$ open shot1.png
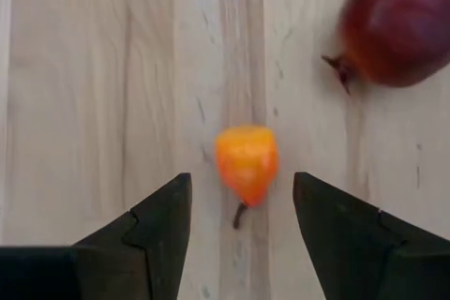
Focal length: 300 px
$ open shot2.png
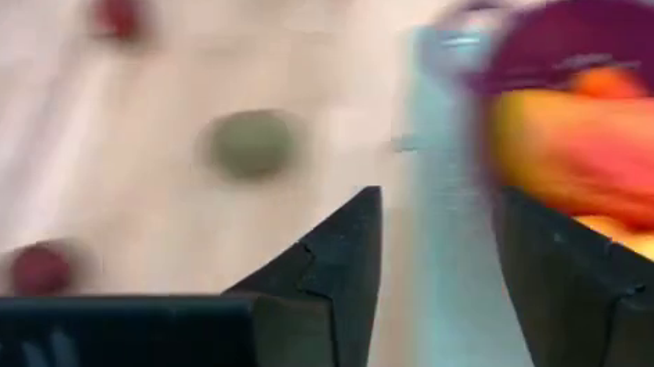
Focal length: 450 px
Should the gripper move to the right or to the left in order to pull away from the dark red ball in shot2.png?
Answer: right
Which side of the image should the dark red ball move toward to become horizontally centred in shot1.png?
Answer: left
